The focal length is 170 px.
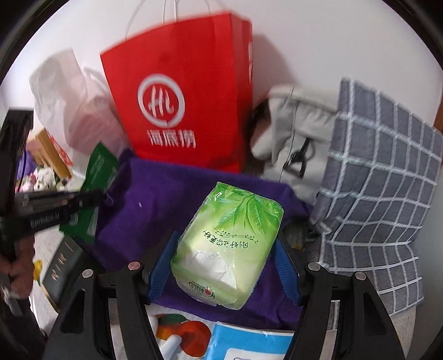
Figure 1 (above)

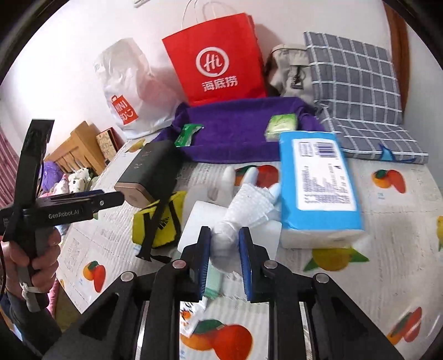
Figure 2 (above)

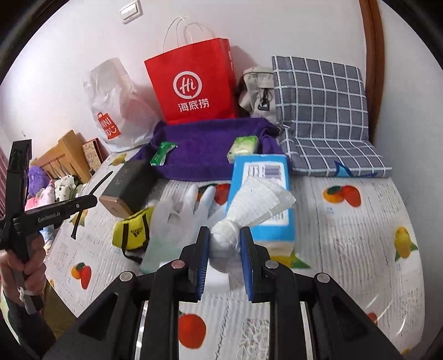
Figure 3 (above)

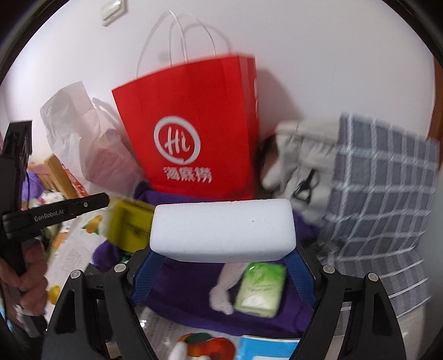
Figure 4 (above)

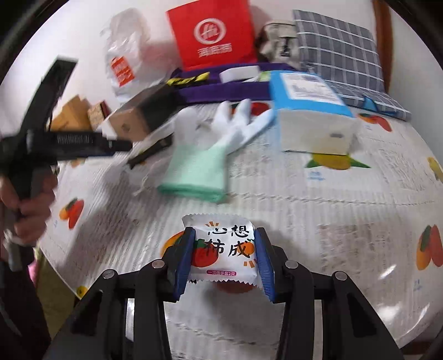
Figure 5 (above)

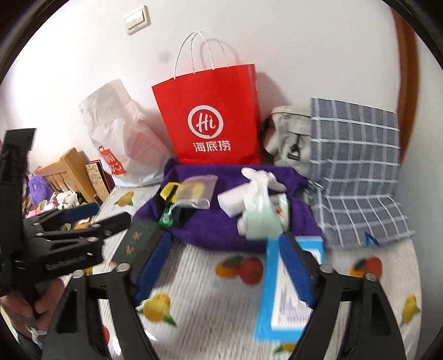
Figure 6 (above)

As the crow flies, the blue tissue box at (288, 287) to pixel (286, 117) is 333 mm.
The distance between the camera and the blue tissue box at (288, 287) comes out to 187 mm.
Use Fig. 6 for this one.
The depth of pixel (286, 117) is 342 mm.
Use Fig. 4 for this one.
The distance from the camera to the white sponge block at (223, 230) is 87 mm.
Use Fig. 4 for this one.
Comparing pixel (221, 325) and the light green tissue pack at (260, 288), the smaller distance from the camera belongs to pixel (221, 325).
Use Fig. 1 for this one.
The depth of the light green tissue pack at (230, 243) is 103 mm.
